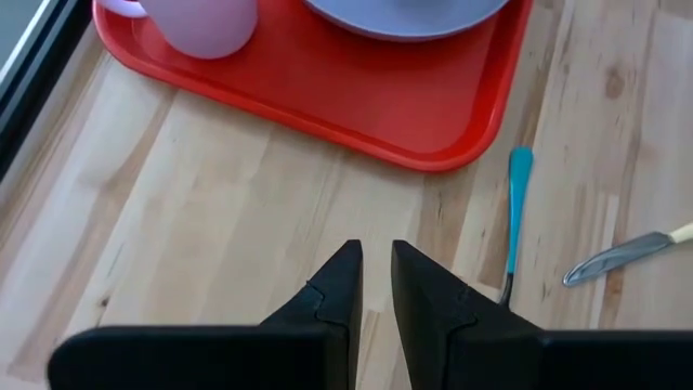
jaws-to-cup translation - left 0.114 m, then up 0.086 m, then forward 0.183 m
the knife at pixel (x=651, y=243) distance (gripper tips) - 0.318 m
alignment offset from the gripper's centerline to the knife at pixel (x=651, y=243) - right 0.252 m, then down 0.084 m
